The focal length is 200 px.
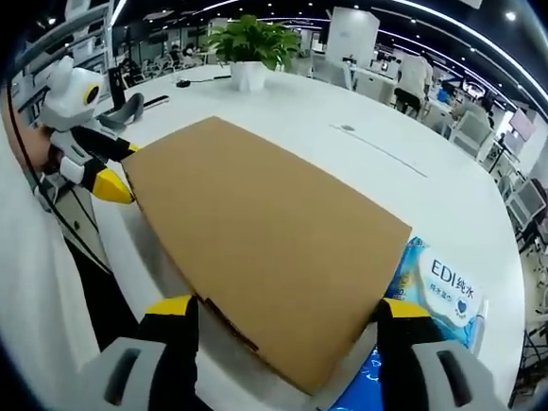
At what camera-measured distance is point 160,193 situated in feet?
0.50

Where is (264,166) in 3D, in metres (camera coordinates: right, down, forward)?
(-0.009, -0.035, 0.179)

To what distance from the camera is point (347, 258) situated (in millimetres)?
120

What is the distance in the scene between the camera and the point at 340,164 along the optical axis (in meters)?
0.36

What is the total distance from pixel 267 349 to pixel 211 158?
6.67 inches

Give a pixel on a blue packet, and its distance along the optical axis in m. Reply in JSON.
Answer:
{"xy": [436, 302], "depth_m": 0.124}

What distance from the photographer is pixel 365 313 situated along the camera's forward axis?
95 mm

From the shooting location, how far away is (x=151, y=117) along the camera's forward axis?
1.676 ft

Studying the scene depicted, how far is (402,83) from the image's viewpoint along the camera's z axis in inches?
69.30

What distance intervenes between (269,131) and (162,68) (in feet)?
18.27

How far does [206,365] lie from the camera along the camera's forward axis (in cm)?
13.6

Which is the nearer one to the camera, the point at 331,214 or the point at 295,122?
the point at 331,214

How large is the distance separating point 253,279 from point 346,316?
57mm

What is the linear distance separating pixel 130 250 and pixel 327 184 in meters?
0.25

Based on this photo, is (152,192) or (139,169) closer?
(152,192)

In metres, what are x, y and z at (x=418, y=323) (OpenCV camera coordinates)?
(0.069, 0.056, 0.064)

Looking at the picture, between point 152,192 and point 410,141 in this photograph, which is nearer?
point 152,192

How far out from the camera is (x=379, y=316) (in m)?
0.09
